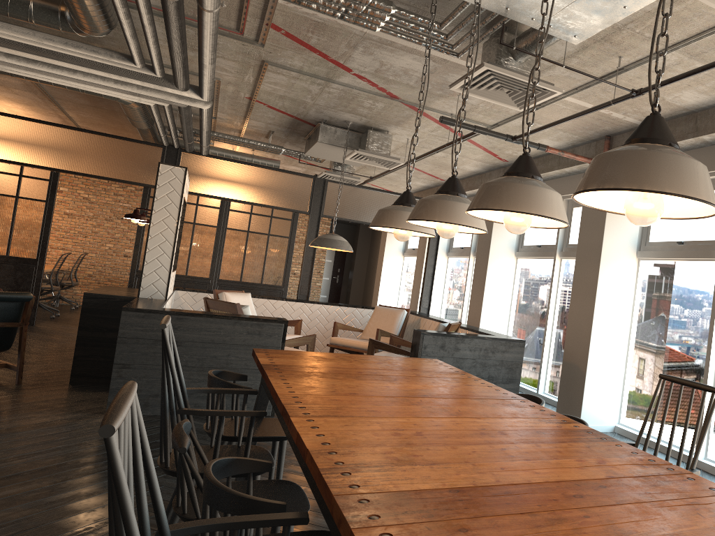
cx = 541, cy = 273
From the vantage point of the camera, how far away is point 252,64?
17.6 ft

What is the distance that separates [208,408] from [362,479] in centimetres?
177

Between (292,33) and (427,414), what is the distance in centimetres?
365

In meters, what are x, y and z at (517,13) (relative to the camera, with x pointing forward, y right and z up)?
(3.26, -0.14, 1.46)

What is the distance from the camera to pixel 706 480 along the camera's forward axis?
72.8 inches

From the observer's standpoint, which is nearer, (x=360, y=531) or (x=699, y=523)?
(x=360, y=531)

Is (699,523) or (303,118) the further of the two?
(303,118)

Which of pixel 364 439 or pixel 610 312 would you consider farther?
pixel 610 312

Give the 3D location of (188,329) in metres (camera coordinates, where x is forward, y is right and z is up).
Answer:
(4.65, -2.82, -0.45)

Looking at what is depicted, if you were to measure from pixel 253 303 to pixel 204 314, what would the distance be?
2828mm

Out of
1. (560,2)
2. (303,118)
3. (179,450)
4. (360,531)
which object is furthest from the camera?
(303,118)

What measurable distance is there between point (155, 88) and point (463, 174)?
4.70 metres

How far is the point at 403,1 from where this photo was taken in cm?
378

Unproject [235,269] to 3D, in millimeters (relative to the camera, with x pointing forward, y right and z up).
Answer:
(9455, -4983, 67)

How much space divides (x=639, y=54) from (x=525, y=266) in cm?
463

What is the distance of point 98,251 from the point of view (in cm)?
1152

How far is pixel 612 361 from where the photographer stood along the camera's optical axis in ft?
19.9

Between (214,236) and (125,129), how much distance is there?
2.16 metres

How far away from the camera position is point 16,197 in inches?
317

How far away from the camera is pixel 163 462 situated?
2.29 meters

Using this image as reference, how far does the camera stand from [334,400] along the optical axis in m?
2.32

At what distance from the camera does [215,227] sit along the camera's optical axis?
30.4 feet

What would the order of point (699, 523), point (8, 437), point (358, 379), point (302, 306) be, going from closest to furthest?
point (699, 523)
point (358, 379)
point (8, 437)
point (302, 306)
